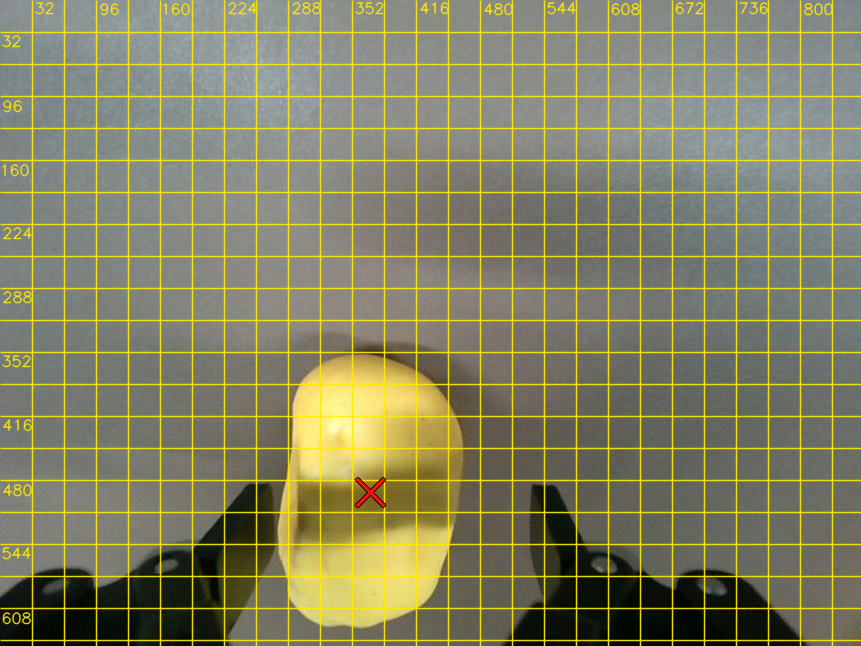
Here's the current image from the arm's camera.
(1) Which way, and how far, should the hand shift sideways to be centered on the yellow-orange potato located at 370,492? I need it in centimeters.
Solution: 0.8 centimetres to the left.
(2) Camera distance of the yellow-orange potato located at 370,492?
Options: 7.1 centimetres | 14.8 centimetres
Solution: 14.8 centimetres
